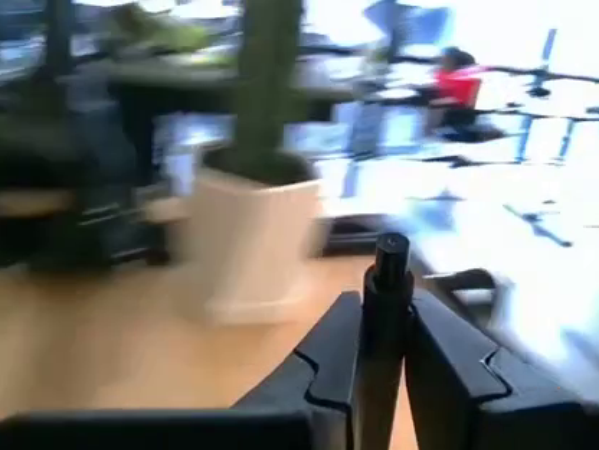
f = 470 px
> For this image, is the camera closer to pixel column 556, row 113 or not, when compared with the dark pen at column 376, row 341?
nope
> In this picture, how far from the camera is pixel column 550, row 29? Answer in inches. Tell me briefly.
Pixel column 550, row 29 sits 135.1 in from the camera.
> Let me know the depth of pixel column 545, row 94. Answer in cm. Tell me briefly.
Relative to the camera, pixel column 545, row 94 sits at a depth of 343.2 cm.
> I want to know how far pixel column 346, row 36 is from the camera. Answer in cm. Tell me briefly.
The depth of pixel column 346, row 36 is 335.6 cm.
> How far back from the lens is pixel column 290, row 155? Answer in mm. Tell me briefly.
Seen from the camera, pixel column 290, row 155 lies at a depth of 403 mm.
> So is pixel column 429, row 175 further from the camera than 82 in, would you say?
yep
